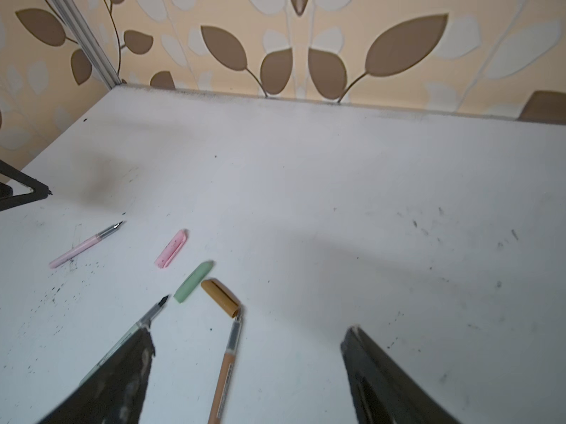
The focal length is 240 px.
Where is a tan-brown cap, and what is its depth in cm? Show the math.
Location: (221, 295)
Endpoints: (206, 279), (237, 311)
Apparent span = sqrt((237 - 206)^2 + (311 - 279)^2) = 45 px
Physical span ≈ 5.5 cm
Depth = focal length * physical span / apparent span = 240 * 5.5 / 45 = 29.3 cm
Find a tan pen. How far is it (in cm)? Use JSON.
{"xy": [231, 351], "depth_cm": 25.5}
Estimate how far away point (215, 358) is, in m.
0.26
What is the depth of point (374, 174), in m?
0.35
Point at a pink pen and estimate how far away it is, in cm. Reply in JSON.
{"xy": [66, 257], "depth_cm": 38.0}
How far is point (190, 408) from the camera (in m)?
0.24
